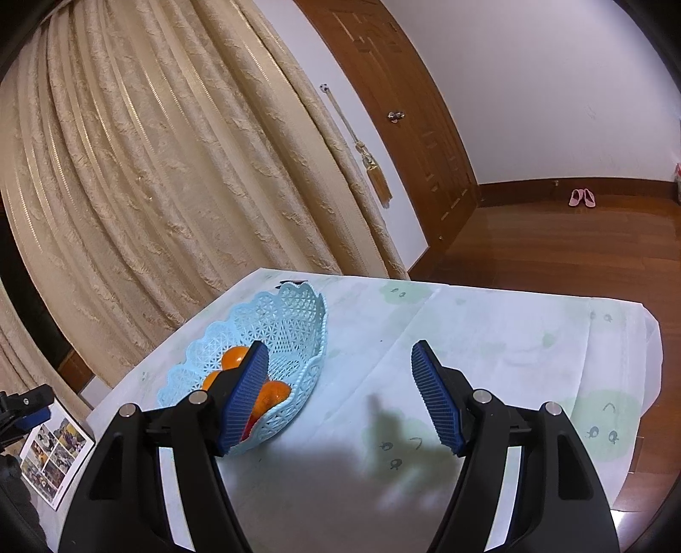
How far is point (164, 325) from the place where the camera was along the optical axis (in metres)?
0.715

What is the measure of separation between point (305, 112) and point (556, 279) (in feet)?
4.658

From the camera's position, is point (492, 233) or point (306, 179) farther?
point (492, 233)

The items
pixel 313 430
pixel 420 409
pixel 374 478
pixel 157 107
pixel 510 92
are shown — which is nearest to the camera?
pixel 374 478

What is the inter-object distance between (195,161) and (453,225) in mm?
1686

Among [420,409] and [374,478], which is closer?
[374,478]

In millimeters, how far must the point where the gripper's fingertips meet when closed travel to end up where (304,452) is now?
101

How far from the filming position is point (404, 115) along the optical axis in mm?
1298

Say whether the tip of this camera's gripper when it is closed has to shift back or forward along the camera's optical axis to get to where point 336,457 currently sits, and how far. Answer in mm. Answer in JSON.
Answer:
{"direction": "forward", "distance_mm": 19}

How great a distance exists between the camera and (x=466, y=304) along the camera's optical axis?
0.211 meters

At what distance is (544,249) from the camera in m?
1.227

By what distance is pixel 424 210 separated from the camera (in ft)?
5.030

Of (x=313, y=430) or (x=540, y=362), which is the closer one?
(x=540, y=362)

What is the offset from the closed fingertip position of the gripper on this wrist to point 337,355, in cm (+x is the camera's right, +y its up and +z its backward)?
(-0.1, -3.6, -11.1)

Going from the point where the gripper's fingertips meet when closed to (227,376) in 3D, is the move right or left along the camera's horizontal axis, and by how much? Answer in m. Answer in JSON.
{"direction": "left", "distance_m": 0.043}

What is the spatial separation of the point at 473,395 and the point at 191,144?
3.050ft

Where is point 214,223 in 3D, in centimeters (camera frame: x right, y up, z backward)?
(-40.7, 18.2, -79.3)

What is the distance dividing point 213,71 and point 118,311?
83.1 cm

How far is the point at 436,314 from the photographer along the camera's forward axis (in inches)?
8.67

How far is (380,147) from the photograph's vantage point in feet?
4.173

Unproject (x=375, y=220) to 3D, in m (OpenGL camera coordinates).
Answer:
(0.153, 0.231, -1.020)

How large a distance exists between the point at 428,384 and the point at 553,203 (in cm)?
228.8

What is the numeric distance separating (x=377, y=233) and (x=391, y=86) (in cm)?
109.4

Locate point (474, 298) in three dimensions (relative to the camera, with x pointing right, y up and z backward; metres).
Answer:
(0.122, -0.018, -0.210)

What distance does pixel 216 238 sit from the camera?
800 millimetres

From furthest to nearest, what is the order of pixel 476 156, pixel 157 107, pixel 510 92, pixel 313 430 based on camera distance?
pixel 476 156, pixel 510 92, pixel 157 107, pixel 313 430

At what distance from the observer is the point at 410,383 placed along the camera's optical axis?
17.6 centimetres
